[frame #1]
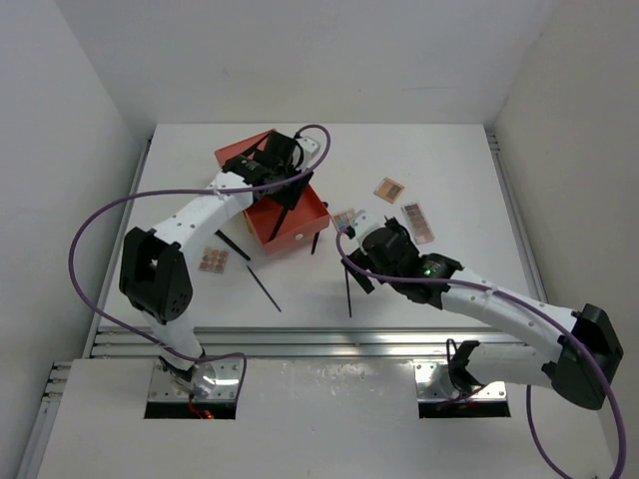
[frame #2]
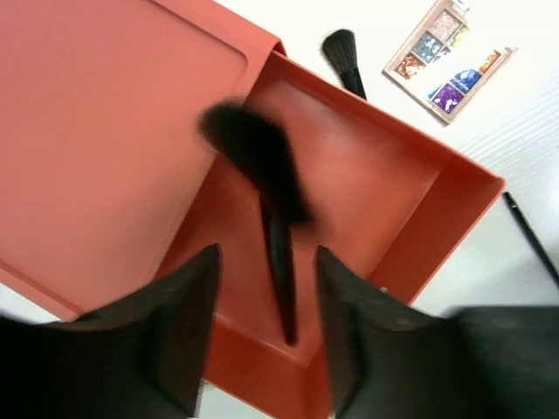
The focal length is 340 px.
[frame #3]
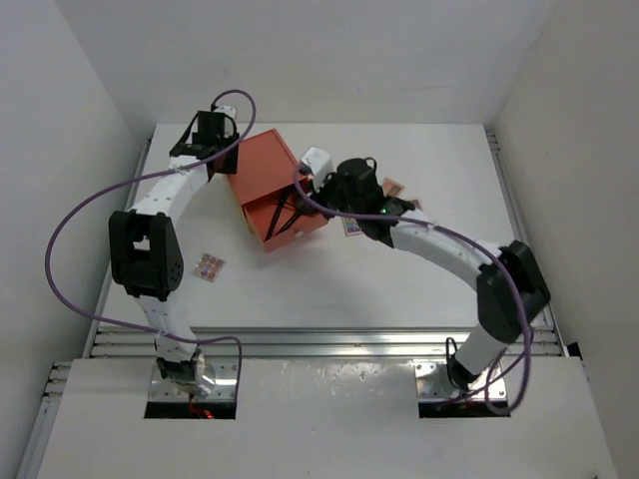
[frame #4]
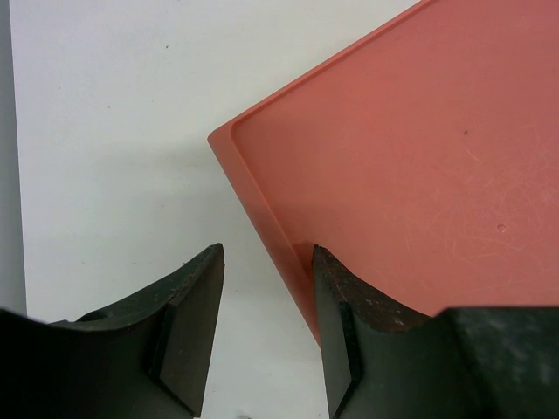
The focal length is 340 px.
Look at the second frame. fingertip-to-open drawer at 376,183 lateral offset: Right 6.8 cm
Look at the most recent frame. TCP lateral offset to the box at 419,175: Right 6.7 cm
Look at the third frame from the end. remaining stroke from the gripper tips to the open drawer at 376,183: 7.5 cm
